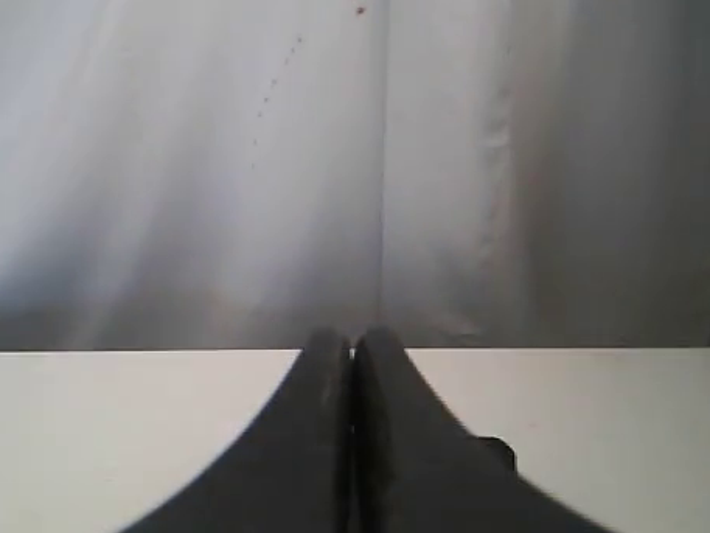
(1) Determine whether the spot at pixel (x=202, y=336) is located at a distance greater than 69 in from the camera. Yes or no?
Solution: no
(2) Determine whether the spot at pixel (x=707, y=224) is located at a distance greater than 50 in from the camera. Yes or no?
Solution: no
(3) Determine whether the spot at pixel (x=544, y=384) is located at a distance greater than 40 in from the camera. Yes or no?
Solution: no
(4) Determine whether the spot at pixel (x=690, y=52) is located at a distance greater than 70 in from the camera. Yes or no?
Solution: no
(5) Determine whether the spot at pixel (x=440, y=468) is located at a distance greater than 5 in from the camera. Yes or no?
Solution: no
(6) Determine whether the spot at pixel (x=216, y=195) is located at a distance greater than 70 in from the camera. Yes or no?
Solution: no
